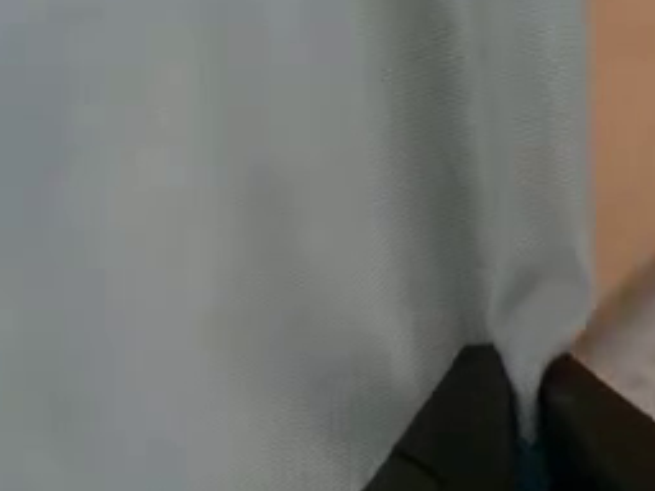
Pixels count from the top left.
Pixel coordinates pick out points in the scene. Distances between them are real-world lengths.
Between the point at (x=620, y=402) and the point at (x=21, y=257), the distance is 9.7 centimetres.
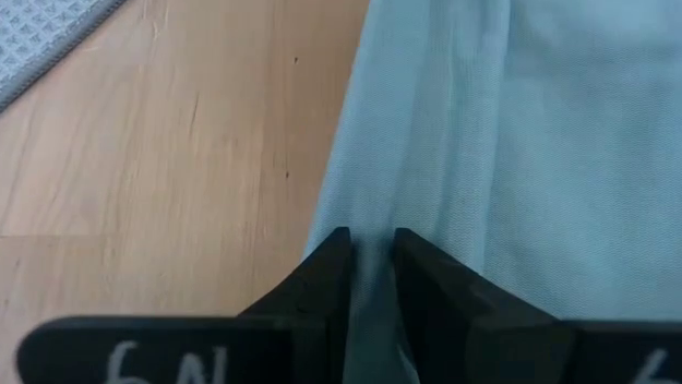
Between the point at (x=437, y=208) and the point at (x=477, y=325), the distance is 5.6 centimetres.
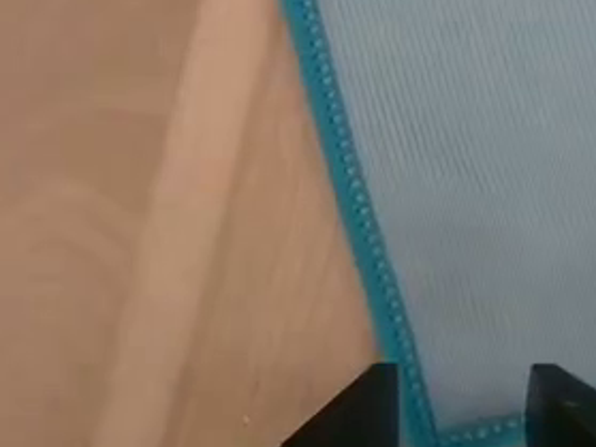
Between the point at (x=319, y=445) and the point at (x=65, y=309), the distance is 7.8 centimetres.
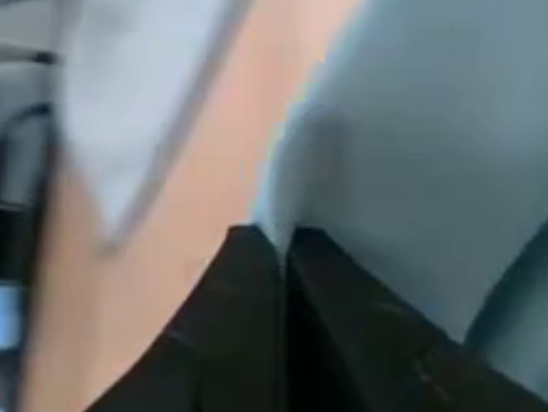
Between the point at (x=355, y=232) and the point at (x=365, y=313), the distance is 3.1 centimetres.
